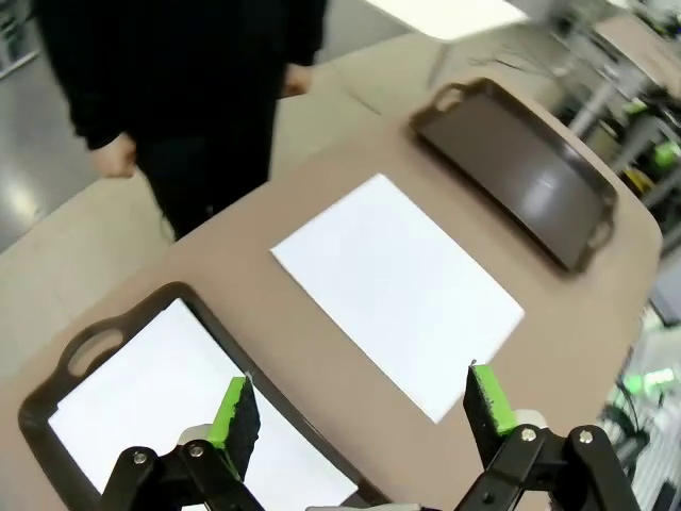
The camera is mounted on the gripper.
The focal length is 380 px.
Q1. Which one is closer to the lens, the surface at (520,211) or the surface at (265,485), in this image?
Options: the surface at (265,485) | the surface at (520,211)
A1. the surface at (265,485)

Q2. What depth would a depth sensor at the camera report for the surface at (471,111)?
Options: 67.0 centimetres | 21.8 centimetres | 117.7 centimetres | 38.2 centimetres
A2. 67.0 centimetres

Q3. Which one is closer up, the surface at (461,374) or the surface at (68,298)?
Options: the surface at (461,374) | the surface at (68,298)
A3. the surface at (461,374)

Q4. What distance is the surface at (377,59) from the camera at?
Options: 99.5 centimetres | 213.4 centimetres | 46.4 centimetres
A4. 213.4 centimetres

